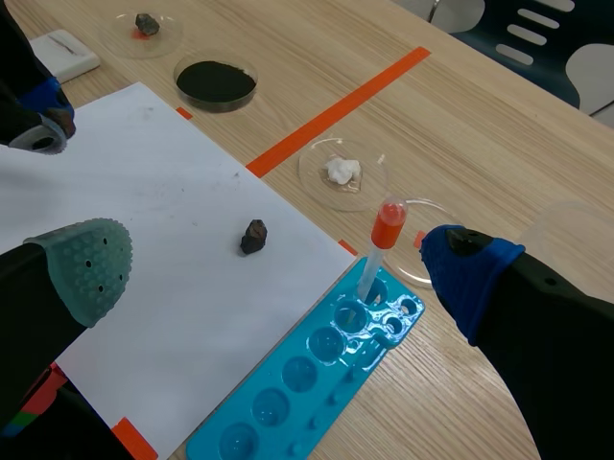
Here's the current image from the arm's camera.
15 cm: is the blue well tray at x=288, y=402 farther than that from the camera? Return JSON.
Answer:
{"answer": true}
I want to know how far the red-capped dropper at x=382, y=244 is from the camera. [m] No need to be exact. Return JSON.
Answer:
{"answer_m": 0.22}
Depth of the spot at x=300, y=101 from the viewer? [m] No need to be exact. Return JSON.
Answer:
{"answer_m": 0.42}
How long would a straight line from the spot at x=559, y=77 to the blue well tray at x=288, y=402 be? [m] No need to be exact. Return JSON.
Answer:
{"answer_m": 0.99}
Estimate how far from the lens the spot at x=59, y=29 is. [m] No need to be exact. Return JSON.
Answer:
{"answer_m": 0.42}
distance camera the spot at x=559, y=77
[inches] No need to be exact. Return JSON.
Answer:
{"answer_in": 34}
